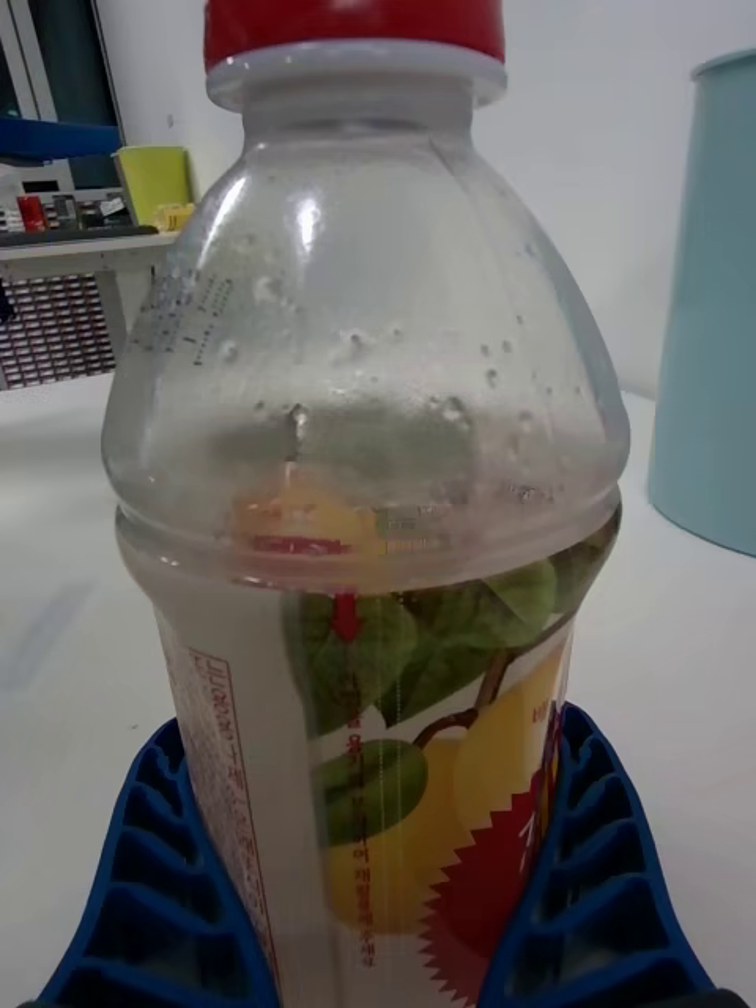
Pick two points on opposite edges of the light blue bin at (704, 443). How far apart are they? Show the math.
Physical span ≈ 22.6 cm
Opposite edges: (702, 66), (702, 536)
Apparent span = 536 − 66 = 470 px
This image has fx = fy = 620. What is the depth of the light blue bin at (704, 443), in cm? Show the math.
Depth = focal length × physical span / apparent span = 620 × 22.6 / 470 = 29.8 cm
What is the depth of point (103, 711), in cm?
24.8
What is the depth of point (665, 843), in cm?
18.5
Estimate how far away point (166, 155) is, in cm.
188.8
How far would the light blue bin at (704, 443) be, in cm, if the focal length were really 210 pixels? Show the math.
Depth = focal length × physical span / apparent span = 210 × 22.6 / 470 = 10.1 cm
